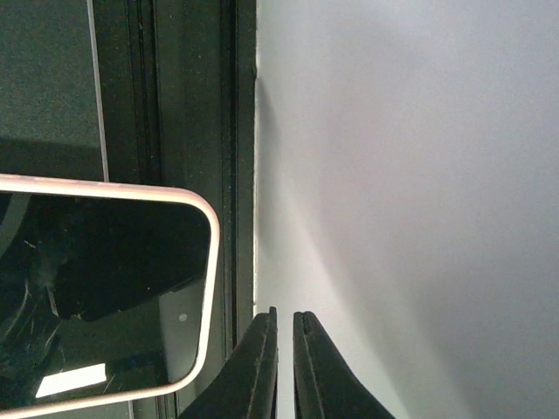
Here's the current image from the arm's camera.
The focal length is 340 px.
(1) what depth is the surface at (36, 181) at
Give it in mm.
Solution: approximately 94 millimetres
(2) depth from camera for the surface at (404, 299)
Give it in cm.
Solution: approximately 9.0 centimetres
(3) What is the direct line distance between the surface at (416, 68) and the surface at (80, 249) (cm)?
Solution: approximately 10.6 centimetres
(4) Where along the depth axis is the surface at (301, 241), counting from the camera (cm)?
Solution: approximately 14.1 centimetres
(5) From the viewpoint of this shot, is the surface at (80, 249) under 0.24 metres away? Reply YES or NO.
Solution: YES
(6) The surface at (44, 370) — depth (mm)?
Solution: approximately 107 millimetres
